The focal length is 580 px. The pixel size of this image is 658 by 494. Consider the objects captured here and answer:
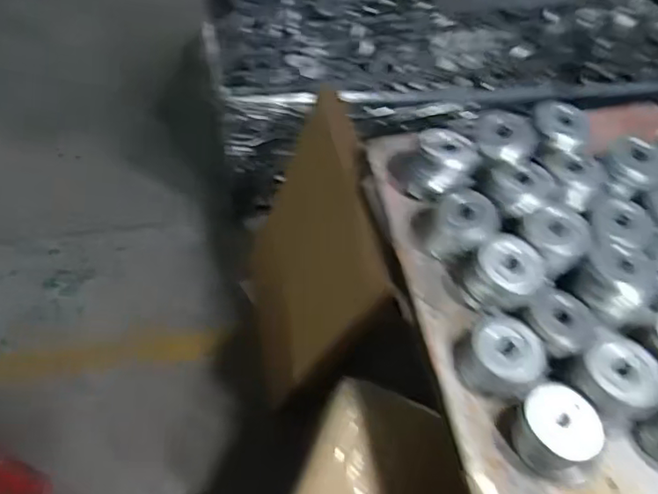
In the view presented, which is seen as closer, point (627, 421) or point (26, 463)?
point (627, 421)

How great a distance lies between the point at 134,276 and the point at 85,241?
20.2cm

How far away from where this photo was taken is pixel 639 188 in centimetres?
94.3

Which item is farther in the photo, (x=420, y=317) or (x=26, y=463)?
(x=26, y=463)

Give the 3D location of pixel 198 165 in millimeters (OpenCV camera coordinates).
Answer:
(-473, -292, 2045)

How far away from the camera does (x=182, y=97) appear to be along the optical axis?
209.0 cm

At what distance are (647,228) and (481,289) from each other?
0.256m

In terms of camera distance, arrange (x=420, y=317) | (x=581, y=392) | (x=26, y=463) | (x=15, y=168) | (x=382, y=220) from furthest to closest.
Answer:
(x=15, y=168)
(x=26, y=463)
(x=382, y=220)
(x=420, y=317)
(x=581, y=392)

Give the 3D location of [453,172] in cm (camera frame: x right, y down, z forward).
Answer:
(19.1, -11.8, 93.1)

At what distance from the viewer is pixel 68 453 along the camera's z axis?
135.5 cm

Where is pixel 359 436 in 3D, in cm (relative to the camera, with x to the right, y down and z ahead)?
(4.4, 29.8, 94.9)

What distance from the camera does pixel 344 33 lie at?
1446 mm

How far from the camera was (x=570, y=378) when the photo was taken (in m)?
0.790

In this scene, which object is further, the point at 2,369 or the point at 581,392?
the point at 2,369

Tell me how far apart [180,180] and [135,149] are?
19.9 cm

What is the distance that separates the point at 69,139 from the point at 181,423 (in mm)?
1083

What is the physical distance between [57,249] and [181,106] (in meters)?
0.704

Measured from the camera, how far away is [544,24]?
1.462m

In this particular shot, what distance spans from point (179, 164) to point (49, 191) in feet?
1.496

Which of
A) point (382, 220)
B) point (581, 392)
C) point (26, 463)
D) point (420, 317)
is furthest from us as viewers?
point (26, 463)

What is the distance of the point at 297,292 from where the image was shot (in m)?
1.399

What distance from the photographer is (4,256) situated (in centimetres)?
165.6

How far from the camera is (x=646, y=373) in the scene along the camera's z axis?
0.762 m
